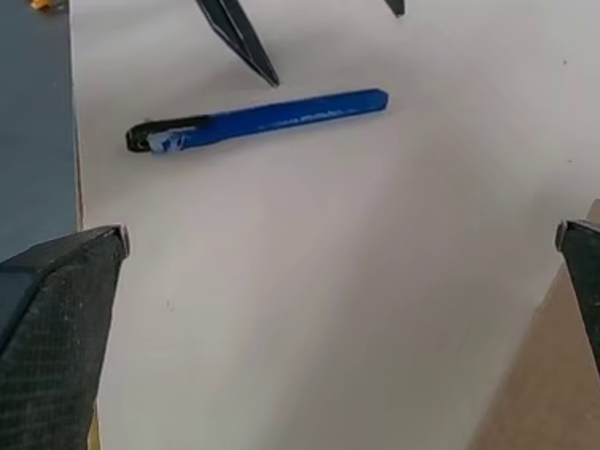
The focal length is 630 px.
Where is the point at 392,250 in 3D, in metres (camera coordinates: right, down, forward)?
(0.036, 0.010, 0.244)

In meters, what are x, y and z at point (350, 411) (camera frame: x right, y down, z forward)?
(0.017, 0.060, 0.206)

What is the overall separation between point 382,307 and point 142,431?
9.1cm

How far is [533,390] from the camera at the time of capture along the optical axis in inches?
6.15

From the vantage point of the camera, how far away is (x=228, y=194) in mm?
266

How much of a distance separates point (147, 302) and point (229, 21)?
0.425 ft

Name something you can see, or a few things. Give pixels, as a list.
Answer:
- box [583, 447]

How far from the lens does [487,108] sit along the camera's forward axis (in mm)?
288

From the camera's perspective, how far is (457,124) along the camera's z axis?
0.284 m

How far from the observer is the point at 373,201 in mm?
259

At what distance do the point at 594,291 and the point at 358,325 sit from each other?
0.450 feet

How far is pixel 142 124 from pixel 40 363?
0.219m

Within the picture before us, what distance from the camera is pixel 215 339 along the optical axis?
224 millimetres

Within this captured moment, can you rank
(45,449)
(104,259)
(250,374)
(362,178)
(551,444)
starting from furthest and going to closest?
(362,178), (250,374), (551,444), (104,259), (45,449)

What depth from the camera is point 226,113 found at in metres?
0.281

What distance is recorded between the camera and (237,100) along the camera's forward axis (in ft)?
0.978

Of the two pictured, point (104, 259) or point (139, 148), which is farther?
point (139, 148)

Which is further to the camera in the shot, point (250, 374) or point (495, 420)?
point (250, 374)
